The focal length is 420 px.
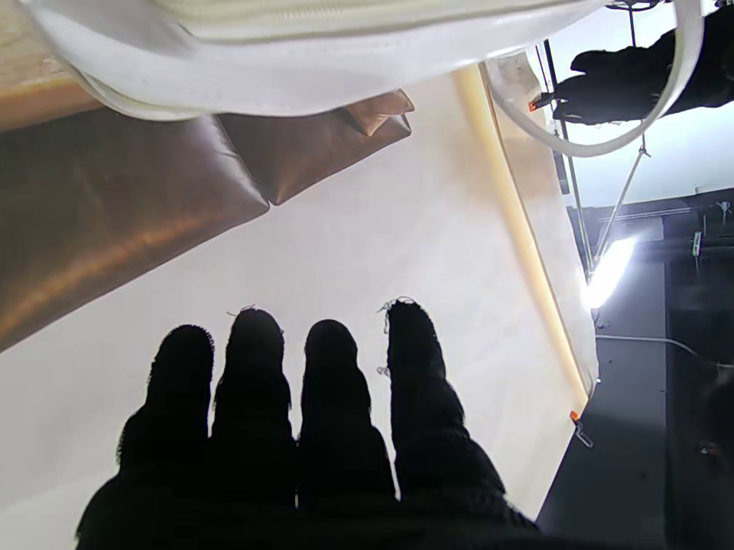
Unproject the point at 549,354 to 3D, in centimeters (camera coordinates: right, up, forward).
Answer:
(47.9, -21.3, 117.4)

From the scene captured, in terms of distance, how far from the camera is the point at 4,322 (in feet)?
1.127

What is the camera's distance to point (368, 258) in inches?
28.74

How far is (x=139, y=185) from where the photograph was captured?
1.510 ft

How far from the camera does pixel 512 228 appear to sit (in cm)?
115.7

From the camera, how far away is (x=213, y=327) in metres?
0.493

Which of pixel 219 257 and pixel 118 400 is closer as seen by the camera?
pixel 118 400

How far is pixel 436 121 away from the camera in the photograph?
989 mm

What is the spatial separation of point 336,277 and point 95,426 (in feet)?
1.264

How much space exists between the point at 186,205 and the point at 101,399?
0.243 m

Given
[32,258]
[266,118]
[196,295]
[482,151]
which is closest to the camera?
[32,258]

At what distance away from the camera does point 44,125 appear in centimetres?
39.8

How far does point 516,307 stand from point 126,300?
914 mm

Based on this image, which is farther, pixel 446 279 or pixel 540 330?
pixel 540 330

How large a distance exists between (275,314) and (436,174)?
54.5 cm

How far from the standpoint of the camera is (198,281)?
0.490 m

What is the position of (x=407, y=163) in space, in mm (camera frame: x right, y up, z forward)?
(79, 227, 869)

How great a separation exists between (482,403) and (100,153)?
81.5cm

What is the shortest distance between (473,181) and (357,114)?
0.394m

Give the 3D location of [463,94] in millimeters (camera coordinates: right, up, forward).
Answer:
(239, 455, 1082)

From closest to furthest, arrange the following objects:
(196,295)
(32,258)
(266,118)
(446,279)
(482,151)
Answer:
1. (32,258)
2. (196,295)
3. (266,118)
4. (446,279)
5. (482,151)

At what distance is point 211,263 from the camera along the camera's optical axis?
20.01 inches

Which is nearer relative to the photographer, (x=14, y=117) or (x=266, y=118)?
(x=14, y=117)
